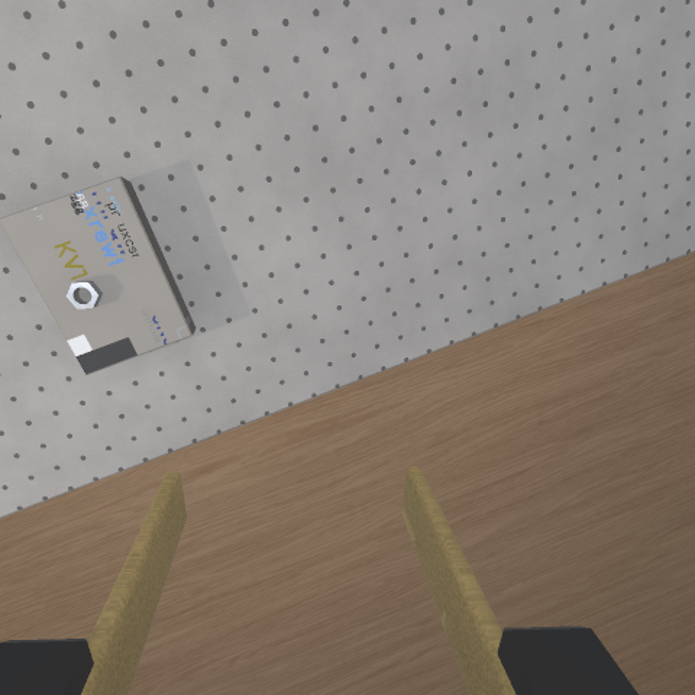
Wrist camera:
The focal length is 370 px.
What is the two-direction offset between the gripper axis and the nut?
Left by 10.7 cm / up by 3.8 cm.

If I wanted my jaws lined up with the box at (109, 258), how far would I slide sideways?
Left by 9.1 cm.

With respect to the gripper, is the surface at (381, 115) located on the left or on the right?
Right.

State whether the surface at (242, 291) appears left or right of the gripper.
Left.

